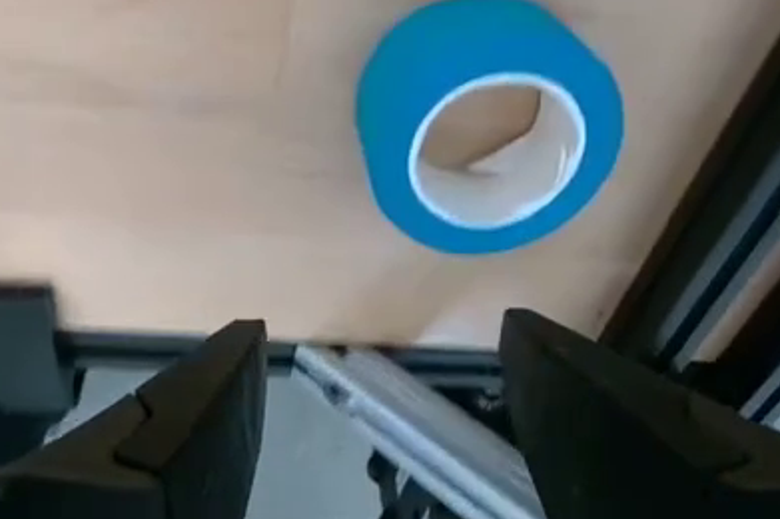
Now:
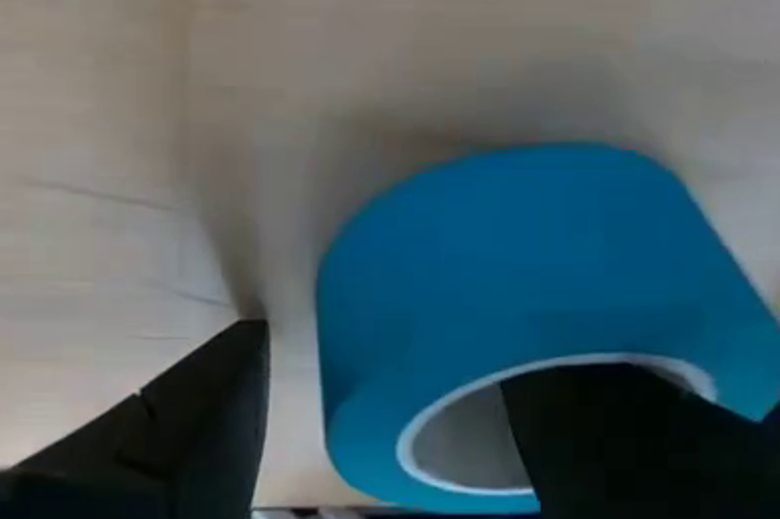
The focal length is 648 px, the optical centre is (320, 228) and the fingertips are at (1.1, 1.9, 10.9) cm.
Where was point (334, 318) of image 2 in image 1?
[365, 103]
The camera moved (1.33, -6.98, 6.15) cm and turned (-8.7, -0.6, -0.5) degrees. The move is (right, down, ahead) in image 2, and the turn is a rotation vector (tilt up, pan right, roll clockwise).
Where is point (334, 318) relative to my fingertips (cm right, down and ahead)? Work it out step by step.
In image 1: (365, 103)
Lens distortion: small
Without the rotation = (365, 103) rotated by (8.7, 0.6, 0.5) degrees = (375, -3)
Disparity in y = -3 - 318 = -321 px
Pixels from centre = -3 - 228 = -231 px
Depth = (focal length * move down - pixels from centre * move ahead) / disparity = (648 * (-6.98) - (-231) * 6.15) / (-321) = (-4523.04 - (-1420.65)) / (-321) = -3102.39 / (-321) = 9.7 cm
Right of the camera = (x - centre x) * depth / focal length = (334 - 320) * 9.7 / 648 = 0.2 cm
Down from the camera = (y - centre y) * depth / focal length = (318 - 228) * 9.7 / 648 = 1.3 cm
Offset = (right, down, depth) - fingertips = (0.2, 1.3, 9.7) - (1.1, 1.9, 10.9) = (-0.9, -0.6, -1.2) cm
If I closed now, would that point be between the fingertips? yes
